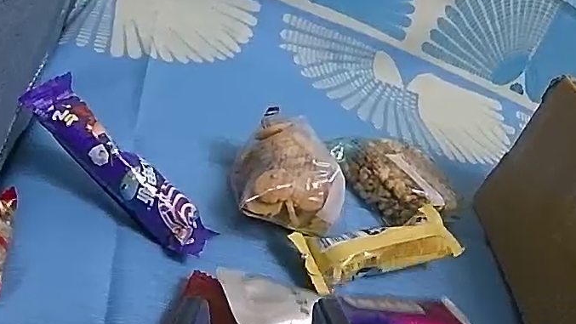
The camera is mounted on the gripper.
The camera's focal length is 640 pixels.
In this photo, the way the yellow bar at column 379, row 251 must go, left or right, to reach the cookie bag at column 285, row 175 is left.
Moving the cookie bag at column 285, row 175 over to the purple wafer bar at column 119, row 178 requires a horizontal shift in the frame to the left.
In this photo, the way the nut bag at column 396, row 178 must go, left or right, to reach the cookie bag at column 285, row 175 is left.
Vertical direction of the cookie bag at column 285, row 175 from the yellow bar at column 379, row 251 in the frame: up
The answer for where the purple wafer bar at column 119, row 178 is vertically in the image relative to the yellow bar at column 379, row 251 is up.
